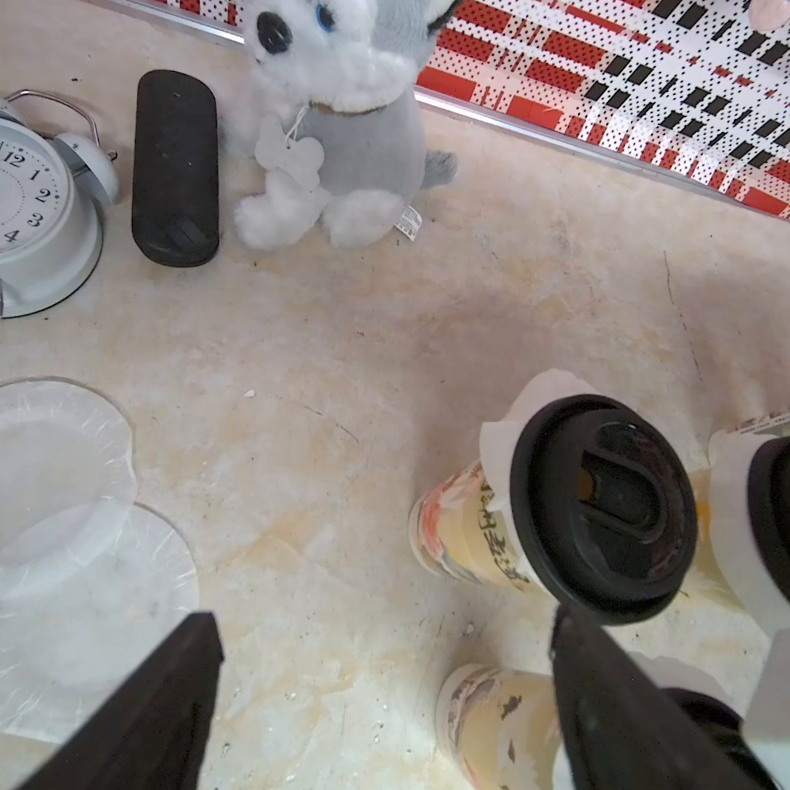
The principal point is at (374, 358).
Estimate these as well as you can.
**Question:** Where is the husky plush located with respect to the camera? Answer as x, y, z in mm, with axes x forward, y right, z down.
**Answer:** [281, -24, -150]

